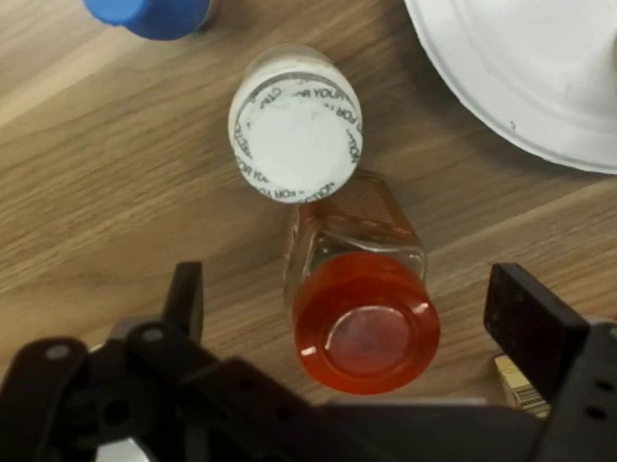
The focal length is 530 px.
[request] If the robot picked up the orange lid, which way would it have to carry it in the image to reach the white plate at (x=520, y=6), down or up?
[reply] up
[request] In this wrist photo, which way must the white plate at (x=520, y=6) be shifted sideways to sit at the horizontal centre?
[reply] left
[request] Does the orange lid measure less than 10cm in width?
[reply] yes
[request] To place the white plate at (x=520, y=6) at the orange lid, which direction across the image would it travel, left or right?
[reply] left
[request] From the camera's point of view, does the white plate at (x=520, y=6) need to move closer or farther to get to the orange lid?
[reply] closer
